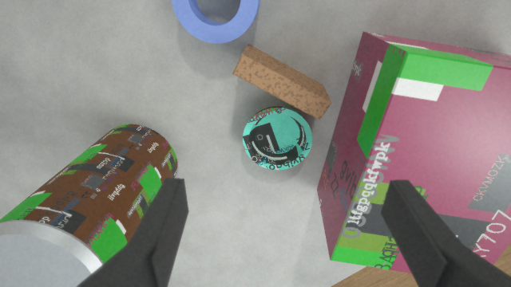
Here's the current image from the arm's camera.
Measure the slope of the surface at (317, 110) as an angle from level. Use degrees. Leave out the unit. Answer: 0
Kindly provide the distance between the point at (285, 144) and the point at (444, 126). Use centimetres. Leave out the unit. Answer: 12
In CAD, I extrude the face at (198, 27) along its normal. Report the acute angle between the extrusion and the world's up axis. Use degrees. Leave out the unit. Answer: 0
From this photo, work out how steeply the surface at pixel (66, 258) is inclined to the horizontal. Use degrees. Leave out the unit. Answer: 0
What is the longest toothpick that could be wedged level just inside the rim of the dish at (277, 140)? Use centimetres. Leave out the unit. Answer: 4
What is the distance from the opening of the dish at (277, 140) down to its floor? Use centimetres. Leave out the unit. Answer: 1
